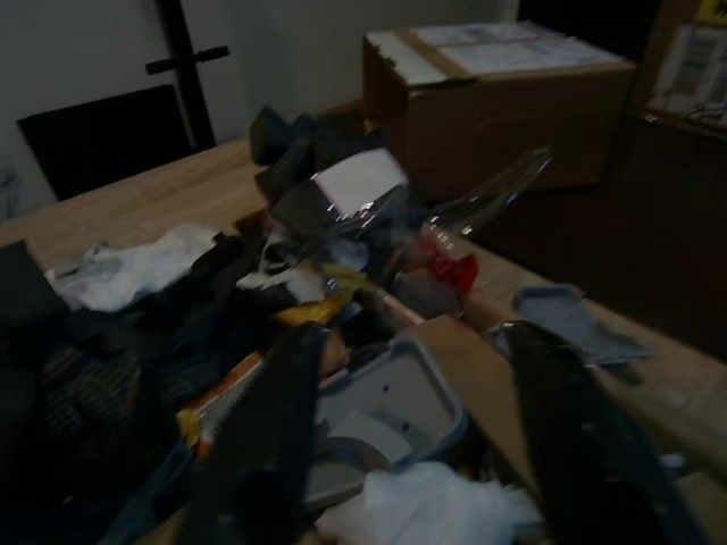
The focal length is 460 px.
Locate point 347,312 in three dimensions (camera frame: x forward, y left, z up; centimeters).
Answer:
(25.3, 1.3, -2.3)

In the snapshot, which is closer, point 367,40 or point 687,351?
point 687,351

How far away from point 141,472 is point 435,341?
14.1cm

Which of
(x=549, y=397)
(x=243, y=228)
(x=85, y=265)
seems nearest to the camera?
(x=549, y=397)

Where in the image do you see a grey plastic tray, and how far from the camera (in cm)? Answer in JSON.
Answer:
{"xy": [392, 403], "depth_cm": 20.0}

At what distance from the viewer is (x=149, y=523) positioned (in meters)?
0.19

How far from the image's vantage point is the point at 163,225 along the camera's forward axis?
1.385 feet

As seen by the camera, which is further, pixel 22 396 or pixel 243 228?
pixel 243 228

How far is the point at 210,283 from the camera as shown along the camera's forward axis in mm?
255

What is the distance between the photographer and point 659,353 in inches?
11.20

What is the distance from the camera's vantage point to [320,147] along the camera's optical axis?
0.27m

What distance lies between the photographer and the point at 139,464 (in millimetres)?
183

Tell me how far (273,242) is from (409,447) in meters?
0.13

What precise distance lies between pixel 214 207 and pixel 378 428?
0.33m

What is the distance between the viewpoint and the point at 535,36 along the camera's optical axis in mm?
524

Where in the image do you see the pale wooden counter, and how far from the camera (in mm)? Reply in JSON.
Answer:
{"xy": [136, 199], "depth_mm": 463}

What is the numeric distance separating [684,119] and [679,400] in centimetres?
51.5

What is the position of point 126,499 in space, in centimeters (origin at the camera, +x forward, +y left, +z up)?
(18.7, 10.0, -9.3)

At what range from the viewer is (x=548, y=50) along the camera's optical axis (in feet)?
1.57

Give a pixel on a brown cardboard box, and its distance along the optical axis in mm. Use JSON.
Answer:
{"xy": [501, 98], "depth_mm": 423}
